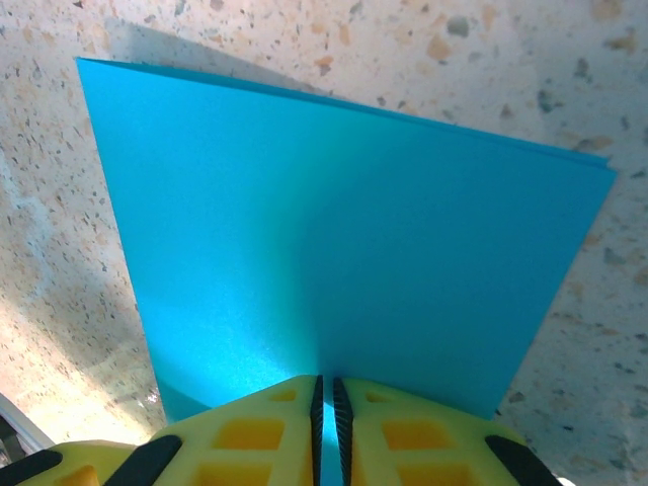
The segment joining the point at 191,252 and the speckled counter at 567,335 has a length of 7.9 centimeters.
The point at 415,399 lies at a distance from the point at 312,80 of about 6.0 centimeters.
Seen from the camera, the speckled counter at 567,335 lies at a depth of 6.1 centimeters.
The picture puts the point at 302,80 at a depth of 6.6 centimeters.
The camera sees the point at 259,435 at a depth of 6.9 centimeters.
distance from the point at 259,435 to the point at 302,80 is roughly 6.1 centimeters
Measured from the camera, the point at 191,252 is 9.5 centimeters away.
